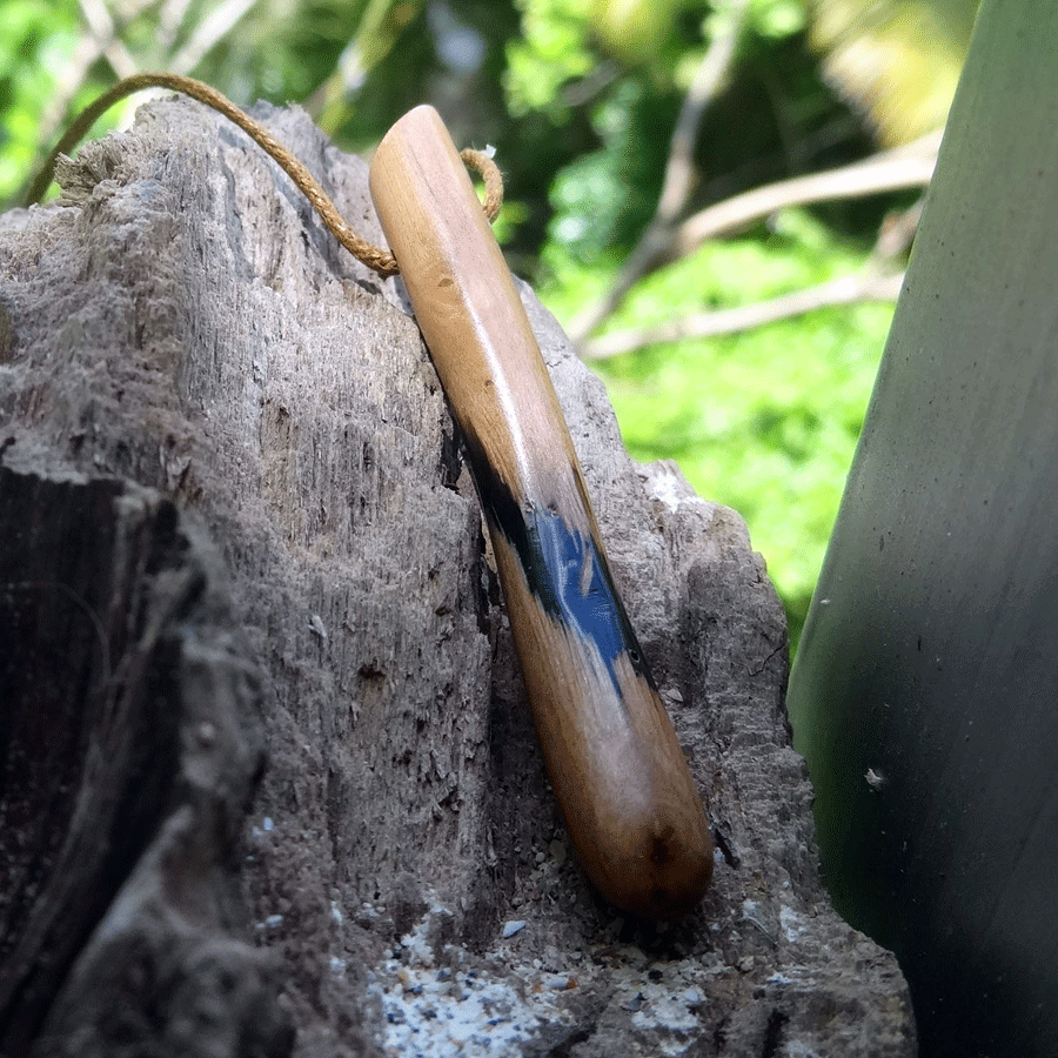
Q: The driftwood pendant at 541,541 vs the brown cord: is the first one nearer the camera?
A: Yep
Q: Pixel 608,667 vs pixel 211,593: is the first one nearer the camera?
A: Nope
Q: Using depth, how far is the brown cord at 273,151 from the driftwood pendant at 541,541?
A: ~4.7 cm
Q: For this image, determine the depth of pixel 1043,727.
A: ~10.6 cm
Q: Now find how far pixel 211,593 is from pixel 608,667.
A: ~3.3 cm
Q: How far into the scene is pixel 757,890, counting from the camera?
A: ~11.5 cm
